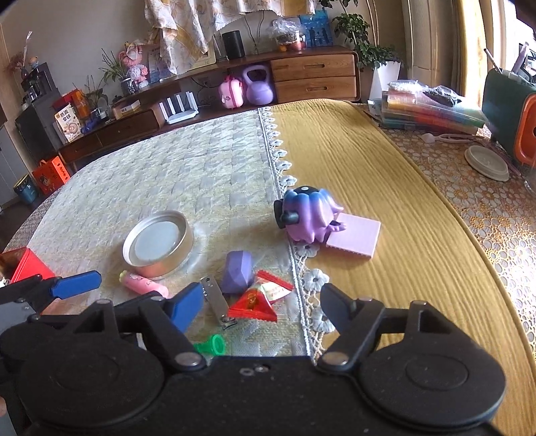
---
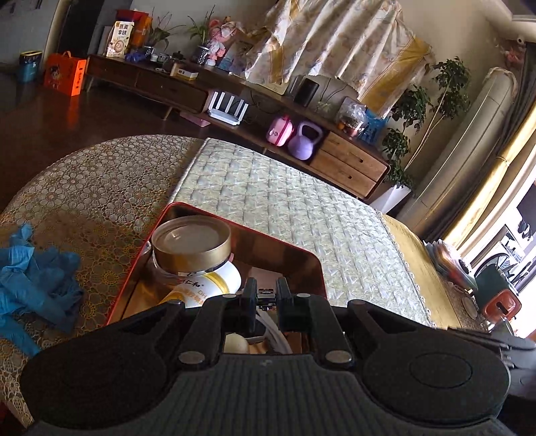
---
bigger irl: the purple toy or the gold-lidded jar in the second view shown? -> the purple toy
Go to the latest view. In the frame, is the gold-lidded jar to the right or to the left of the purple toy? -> left
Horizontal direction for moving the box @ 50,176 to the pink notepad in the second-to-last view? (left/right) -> right
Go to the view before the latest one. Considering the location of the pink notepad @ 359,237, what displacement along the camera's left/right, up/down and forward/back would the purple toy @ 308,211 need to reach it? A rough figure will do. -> 5 centimeters right, 2 centimeters down, 1 centimeter forward
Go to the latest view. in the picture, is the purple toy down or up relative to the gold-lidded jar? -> up
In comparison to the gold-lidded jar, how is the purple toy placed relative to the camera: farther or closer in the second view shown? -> farther
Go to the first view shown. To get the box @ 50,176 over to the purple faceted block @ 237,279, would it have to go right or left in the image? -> right
